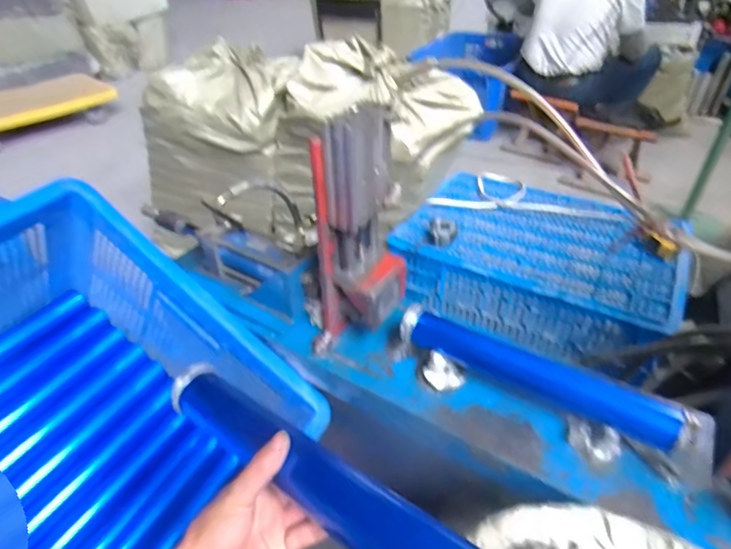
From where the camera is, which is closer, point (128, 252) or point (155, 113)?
point (128, 252)

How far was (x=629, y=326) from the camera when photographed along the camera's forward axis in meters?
0.972

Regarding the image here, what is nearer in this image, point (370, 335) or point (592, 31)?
point (370, 335)

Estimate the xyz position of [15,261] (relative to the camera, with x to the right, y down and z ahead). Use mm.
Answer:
(-575, -21, 758)

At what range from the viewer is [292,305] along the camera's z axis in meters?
0.721

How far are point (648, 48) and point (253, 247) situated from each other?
2.238m

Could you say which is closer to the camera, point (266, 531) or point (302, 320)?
point (266, 531)

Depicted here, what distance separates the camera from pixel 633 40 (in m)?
2.047

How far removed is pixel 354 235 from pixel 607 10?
190.0 centimetres

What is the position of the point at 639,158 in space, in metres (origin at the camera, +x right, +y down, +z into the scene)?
(1.227, -0.521, 2.071)

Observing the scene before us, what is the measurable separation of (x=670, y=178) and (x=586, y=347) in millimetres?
1455

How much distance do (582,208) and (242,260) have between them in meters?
0.909

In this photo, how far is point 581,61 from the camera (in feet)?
6.663

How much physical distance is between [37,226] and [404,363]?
60.5 centimetres

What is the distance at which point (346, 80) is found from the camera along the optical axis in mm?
1191

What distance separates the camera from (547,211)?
1.234 metres

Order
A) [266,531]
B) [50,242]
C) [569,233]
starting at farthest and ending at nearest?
[569,233] → [50,242] → [266,531]

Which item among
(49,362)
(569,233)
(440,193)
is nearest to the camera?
(49,362)

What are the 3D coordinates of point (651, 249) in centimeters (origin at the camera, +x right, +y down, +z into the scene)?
(66.5, -5.7, 107.6)

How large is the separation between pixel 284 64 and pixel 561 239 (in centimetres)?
83.7

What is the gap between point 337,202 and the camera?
0.563 m

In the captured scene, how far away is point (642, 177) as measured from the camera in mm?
2104

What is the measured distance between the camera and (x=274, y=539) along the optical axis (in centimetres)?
38.8
